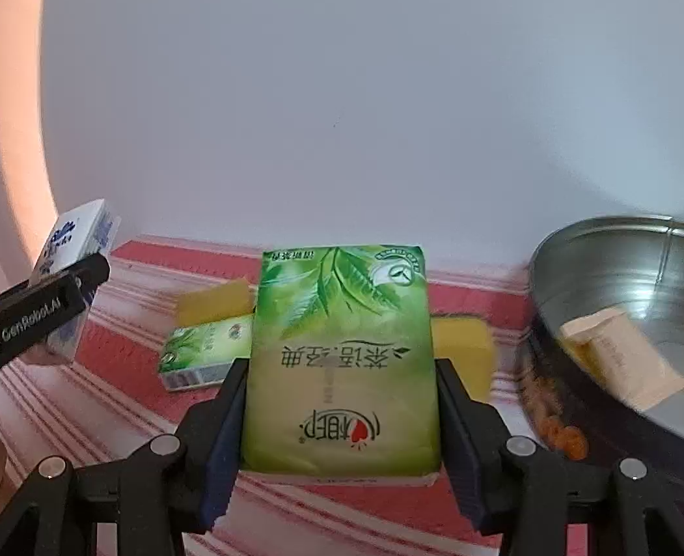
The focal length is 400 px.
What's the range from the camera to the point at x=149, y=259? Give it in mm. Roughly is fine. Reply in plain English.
The camera is 479 millimetres from the point at x=149, y=259.
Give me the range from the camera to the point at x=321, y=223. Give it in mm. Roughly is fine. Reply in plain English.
Close to 385 millimetres.
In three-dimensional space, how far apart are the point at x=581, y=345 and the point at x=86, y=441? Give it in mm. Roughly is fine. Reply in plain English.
I'd say 323 millimetres.
